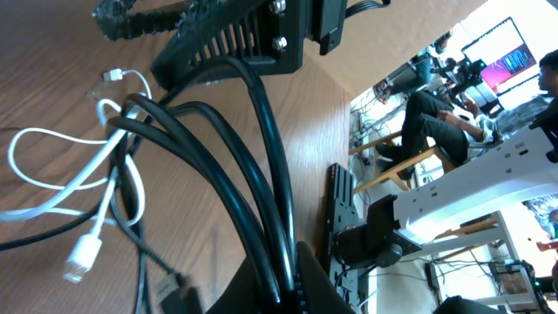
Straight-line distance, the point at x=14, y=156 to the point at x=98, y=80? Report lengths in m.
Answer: around 0.145 metres
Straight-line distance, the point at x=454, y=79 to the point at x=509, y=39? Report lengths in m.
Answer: around 0.812 metres
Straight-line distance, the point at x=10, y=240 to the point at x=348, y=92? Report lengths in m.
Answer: around 0.859 metres
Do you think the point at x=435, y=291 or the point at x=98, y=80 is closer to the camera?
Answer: the point at x=98, y=80
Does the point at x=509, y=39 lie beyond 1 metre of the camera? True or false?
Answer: true
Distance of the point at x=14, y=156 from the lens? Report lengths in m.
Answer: around 0.289 metres
